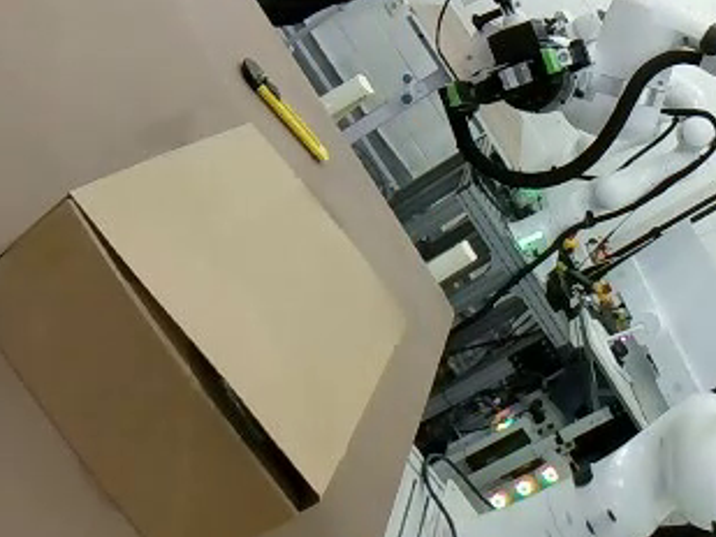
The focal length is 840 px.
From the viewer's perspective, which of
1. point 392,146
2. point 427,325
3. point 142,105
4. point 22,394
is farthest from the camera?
point 392,146

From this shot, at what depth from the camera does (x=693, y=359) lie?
244.3 centimetres

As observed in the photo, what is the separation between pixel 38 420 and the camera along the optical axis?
1.257 ft

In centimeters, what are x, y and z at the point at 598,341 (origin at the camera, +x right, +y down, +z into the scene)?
(75.3, 22.7, 255.3)

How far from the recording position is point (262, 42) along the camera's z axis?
975 mm

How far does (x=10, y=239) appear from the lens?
432 millimetres

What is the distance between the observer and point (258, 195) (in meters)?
0.52

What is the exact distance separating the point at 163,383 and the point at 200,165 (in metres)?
0.15

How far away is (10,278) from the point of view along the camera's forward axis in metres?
0.37

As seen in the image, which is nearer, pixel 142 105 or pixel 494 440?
pixel 142 105

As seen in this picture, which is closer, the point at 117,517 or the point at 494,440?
the point at 117,517

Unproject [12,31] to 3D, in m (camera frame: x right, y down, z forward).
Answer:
(-0.237, -0.161, 0.526)

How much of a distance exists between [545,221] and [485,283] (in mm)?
293

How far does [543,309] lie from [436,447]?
26.66 inches

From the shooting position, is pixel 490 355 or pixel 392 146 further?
pixel 392 146

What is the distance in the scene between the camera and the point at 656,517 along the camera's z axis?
2.895 ft

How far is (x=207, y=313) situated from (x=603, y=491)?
64.7 cm

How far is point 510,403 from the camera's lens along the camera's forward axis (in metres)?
2.77

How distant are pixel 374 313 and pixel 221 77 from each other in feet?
1.13

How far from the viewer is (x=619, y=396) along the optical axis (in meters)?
2.41

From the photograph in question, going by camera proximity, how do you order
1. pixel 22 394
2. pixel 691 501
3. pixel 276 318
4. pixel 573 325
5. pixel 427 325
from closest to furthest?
pixel 22 394 → pixel 276 318 → pixel 691 501 → pixel 427 325 → pixel 573 325

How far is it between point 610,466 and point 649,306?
1858 mm

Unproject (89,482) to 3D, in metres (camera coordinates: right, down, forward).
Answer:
(-0.134, 0.102, 0.390)
